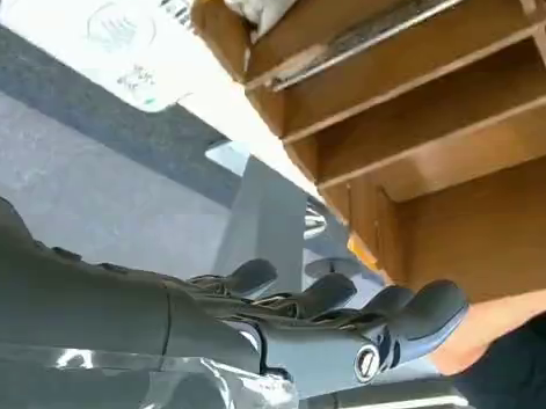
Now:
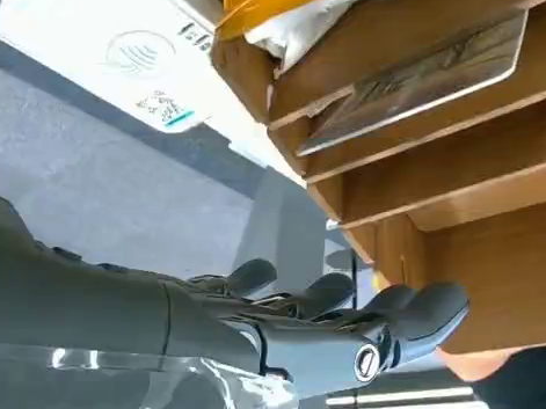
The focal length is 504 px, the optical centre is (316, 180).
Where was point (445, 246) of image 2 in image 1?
[416, 214]
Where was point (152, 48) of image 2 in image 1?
[132, 21]
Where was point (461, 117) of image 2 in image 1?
[426, 69]
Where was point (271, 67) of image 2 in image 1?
[248, 32]
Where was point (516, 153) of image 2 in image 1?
[477, 106]
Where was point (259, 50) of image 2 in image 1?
[236, 15]
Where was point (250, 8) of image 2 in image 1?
out of view
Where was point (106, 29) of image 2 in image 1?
[87, 1]
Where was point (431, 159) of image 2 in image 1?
[400, 118]
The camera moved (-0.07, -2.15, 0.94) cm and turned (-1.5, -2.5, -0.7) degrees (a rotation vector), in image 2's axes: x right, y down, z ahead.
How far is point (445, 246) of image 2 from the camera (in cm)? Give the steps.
Same point in image 1: (416, 214)
Lens distortion: small
Corrected for the turn = (416, 214) rotated by (1.5, 2.5, 0.7) degrees = (439, 202)
Disparity in y = 202 - 246 = -44 px
Pixels from centre = 202 - 180 = 22 px
Depth = (focal length × move down - pixels from centre × move ahead) / disparity = (504 × (-2.15) - 22 × 0.94) / (-44) = (-1083.6 - 20.68) / (-44) = -1104.28 / (-44) = 25.1 cm
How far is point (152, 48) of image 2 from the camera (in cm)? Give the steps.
Same point in image 1: (132, 21)
Lens distortion: small
Corrected for the turn = (132, 21) rotated by (1.5, 2.5, 0.7) degrees = (157, 7)
Disparity in y = 7 - 48 = -41 px
Pixels from centre = 7 - 180 = -173 px
Depth = (focal length × move down - pixels from centre × move ahead) / disparity = (504 × (-2.15) - (-173) × 0.94) / (-41) = (-1083.6 - (-162.62)) / (-41) = -920.98 / (-41) = 22.5 cm
